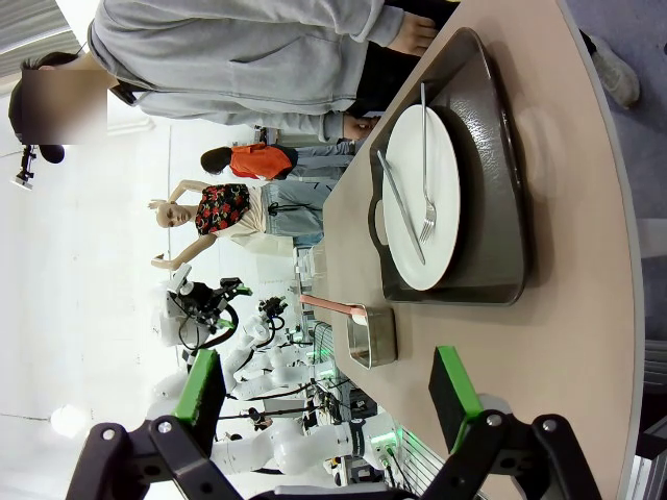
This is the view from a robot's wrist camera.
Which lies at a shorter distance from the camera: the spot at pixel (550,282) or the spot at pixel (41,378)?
The spot at pixel (550,282)
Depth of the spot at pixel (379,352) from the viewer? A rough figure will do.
68cm
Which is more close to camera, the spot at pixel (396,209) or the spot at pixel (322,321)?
The spot at pixel (396,209)
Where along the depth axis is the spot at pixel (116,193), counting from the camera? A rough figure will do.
405cm
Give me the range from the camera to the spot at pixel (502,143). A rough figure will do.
32cm
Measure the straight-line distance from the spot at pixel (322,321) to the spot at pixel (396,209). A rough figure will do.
219cm
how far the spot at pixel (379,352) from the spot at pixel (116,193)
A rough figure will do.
445cm
